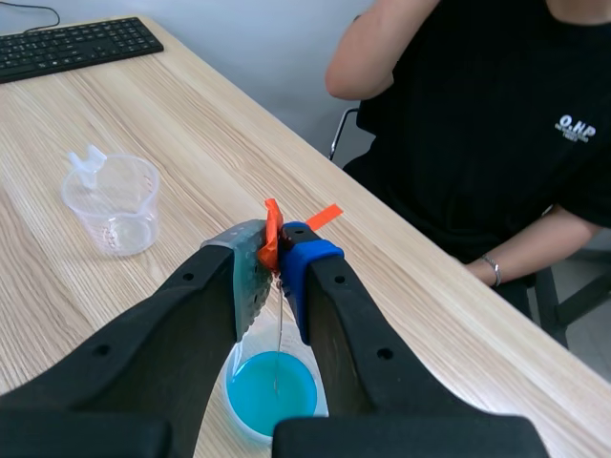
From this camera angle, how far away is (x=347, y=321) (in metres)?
0.07

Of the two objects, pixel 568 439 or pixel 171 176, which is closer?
pixel 568 439

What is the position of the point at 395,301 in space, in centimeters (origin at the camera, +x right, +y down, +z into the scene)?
(10.2, 9.0, 45.4)

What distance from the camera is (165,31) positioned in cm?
77.2

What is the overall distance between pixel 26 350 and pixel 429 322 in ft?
1.39

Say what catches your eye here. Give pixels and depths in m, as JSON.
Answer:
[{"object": "empty cup", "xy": [112, 201], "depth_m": 0.450}]

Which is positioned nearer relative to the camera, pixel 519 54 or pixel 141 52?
pixel 519 54

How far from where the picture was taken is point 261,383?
1.155 ft

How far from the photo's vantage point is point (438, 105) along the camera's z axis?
61.7 centimetres

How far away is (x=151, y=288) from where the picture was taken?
41.4 centimetres

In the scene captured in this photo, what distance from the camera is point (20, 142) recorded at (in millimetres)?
515

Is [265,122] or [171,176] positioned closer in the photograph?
[171,176]

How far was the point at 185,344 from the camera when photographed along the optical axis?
0.08 metres

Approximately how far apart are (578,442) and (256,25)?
89.4cm

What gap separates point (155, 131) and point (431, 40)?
1.506 ft

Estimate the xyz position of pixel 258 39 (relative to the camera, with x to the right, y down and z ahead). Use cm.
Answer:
(-12.0, -42.8, 84.4)

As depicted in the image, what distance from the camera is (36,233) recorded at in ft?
1.42

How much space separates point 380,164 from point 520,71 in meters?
0.28
